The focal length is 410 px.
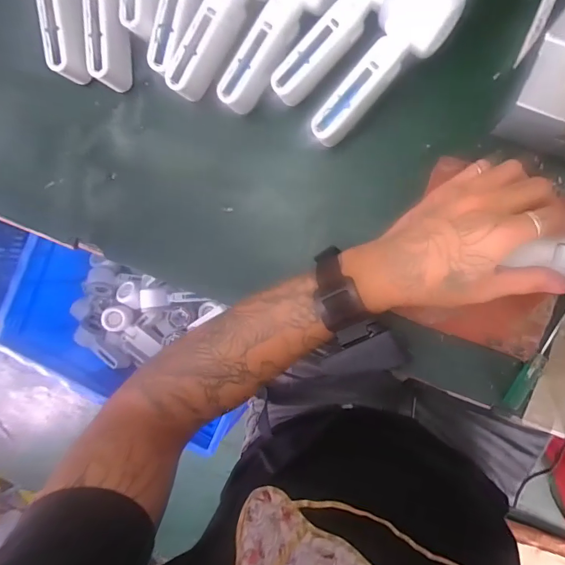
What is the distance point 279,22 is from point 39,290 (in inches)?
29.10

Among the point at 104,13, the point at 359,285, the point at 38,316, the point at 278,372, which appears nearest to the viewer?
the point at 359,285

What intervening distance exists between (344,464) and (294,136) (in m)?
0.356

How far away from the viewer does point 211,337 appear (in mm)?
343

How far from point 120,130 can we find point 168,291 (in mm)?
524

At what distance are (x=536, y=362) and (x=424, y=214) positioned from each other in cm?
18.4

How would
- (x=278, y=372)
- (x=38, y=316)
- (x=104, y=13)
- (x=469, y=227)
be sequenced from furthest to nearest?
(x=38, y=316), (x=104, y=13), (x=278, y=372), (x=469, y=227)

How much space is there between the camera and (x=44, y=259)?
84.9cm

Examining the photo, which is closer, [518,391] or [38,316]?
[518,391]

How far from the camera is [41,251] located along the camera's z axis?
32.91 inches

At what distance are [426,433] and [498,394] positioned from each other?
0.498 ft

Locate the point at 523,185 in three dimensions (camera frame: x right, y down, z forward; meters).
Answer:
(0.174, -0.069, 0.271)

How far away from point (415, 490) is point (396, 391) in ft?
0.422

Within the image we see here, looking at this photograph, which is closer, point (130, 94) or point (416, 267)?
point (416, 267)

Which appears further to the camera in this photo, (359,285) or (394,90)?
(394,90)

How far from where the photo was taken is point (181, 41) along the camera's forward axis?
37.7 centimetres

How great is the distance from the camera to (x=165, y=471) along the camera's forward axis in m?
0.323

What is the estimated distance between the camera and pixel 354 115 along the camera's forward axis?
35.8 cm

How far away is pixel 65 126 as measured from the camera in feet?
1.453

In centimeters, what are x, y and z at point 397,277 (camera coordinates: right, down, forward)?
(8.7, -0.4, 29.6)

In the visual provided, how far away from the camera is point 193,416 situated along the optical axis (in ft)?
1.126

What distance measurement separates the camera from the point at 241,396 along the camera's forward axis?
347 mm

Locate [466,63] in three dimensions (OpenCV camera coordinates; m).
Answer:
(0.169, -0.200, 0.350)
